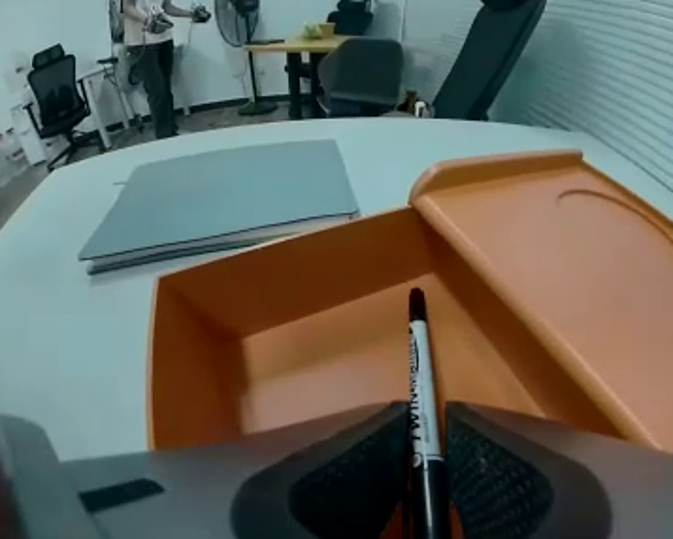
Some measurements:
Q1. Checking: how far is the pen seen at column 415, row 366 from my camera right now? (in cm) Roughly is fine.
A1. Roughly 13 cm.

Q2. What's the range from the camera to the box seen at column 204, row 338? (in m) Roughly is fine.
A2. 0.14 m from the camera.

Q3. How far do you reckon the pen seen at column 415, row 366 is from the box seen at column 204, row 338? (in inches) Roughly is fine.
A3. roughly 4 in

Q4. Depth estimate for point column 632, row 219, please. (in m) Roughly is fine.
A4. Roughly 0.10 m.

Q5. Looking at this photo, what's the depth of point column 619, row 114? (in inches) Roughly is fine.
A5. It's 14 in away.

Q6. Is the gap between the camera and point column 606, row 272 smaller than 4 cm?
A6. no

